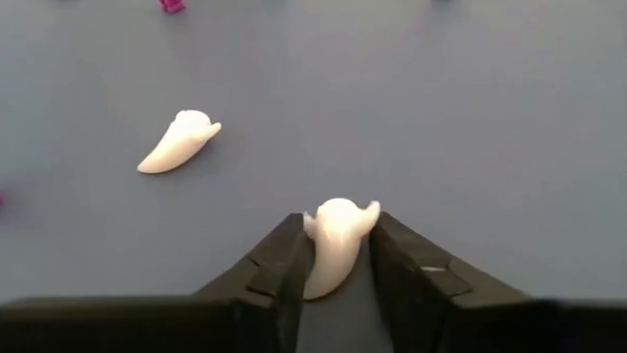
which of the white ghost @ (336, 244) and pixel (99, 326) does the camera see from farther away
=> the white ghost @ (336, 244)
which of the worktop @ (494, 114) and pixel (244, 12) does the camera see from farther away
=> pixel (244, 12)
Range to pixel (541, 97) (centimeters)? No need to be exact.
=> 13 cm
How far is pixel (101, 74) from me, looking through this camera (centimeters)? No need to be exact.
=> 15 cm
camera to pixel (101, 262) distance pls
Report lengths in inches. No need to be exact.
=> 4 in
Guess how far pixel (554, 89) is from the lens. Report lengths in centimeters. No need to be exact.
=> 13 cm
